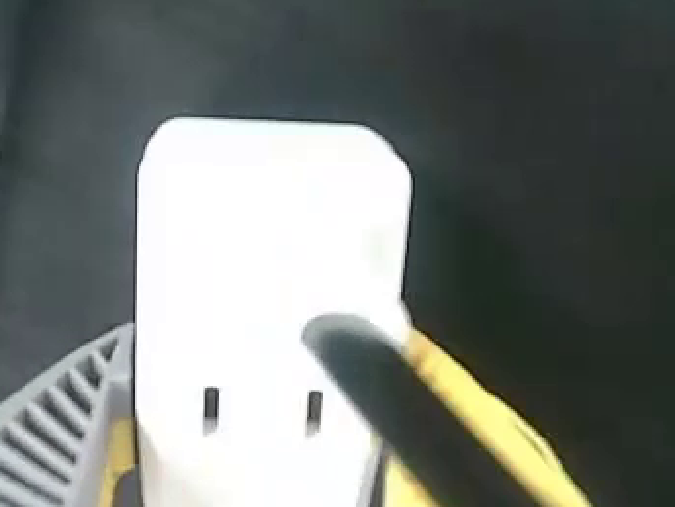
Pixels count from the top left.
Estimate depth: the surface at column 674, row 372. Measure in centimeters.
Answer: 13.3
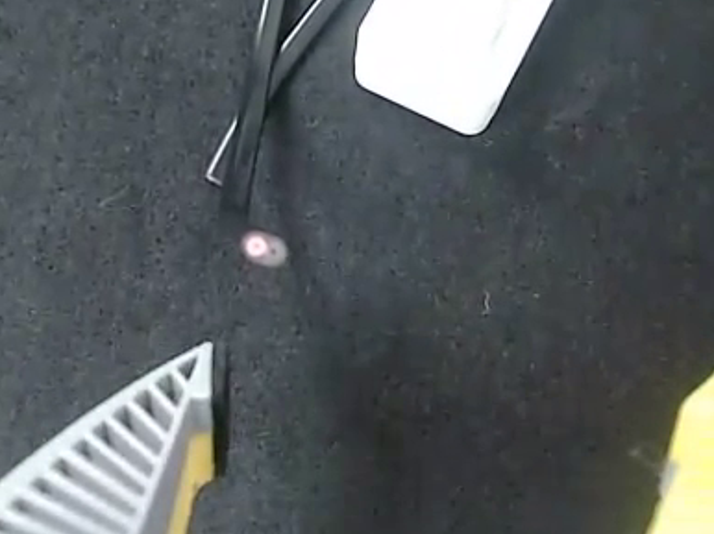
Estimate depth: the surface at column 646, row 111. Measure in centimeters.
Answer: 17.6
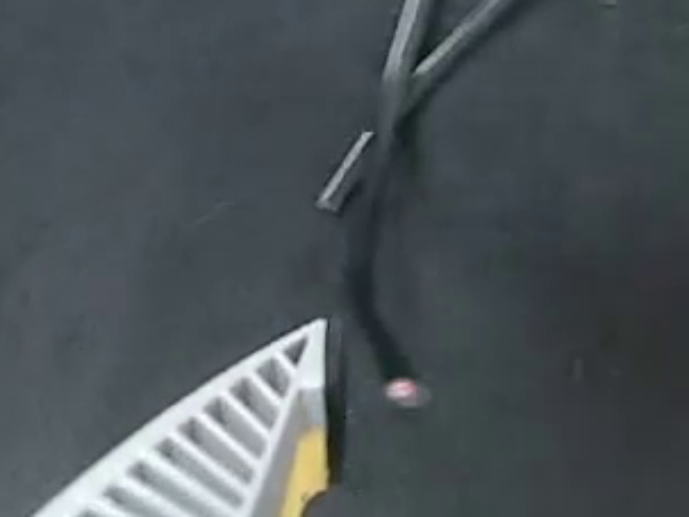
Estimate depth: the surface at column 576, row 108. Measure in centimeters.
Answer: 20.7
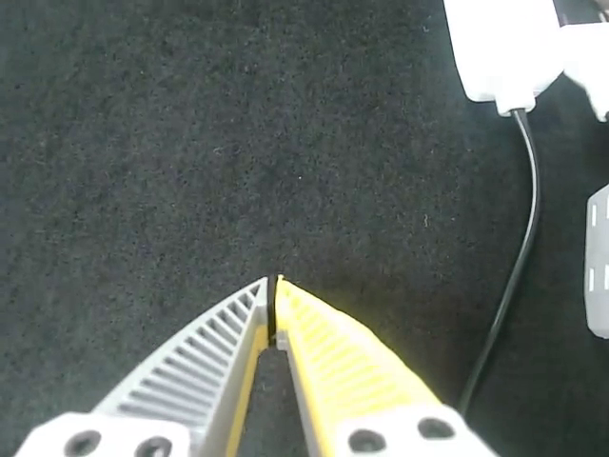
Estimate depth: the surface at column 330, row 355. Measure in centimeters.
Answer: 9.7
